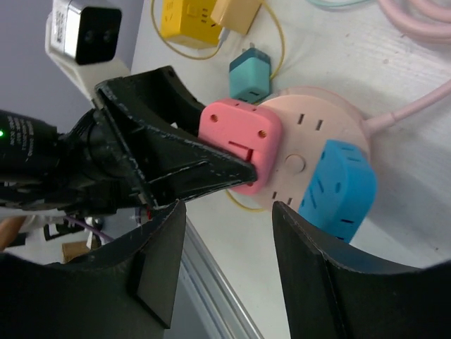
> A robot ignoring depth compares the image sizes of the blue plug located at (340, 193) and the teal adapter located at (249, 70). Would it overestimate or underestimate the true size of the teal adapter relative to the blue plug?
underestimate
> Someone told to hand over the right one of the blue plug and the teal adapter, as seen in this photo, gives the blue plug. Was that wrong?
no
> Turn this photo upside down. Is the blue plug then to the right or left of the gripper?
left
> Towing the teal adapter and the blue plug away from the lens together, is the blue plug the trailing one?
yes
